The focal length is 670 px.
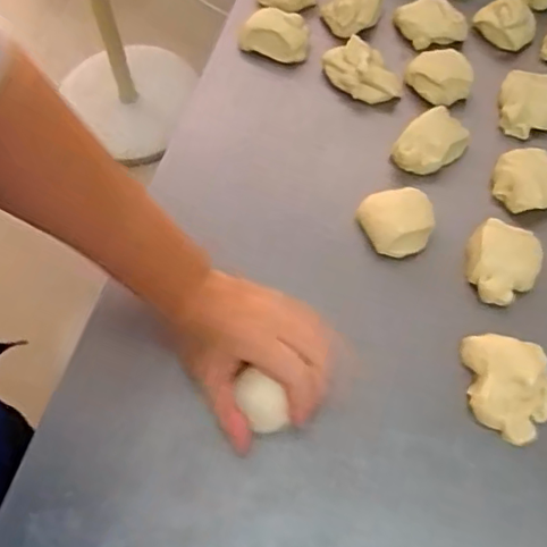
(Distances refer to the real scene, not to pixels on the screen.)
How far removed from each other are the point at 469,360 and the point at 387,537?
139 mm

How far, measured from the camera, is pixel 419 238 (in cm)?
55.2

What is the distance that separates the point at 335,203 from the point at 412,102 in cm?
14.2

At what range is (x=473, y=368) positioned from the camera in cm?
51.0

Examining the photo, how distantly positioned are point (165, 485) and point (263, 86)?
0.389 m

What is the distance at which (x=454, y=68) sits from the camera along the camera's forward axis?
62.1 centimetres

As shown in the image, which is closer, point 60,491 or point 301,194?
point 60,491

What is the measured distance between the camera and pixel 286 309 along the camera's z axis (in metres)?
0.485

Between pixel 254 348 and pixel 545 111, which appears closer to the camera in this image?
pixel 254 348

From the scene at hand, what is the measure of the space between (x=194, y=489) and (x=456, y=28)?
489 millimetres

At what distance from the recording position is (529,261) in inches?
21.20

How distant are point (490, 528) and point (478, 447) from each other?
0.054 meters

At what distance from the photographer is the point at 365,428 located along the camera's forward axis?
0.506 m

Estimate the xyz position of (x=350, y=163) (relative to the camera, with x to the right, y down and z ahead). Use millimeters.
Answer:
(73, -104, 615)

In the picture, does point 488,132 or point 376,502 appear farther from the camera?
point 488,132

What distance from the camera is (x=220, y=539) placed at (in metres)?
0.473

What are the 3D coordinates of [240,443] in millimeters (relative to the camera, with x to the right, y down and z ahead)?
(-23, 119, 496)

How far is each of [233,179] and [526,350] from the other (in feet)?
0.946

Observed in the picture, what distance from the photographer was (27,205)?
439mm

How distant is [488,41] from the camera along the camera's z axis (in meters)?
0.671

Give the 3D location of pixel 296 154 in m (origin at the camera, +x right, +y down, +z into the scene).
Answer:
(0.023, -0.113, 0.617)
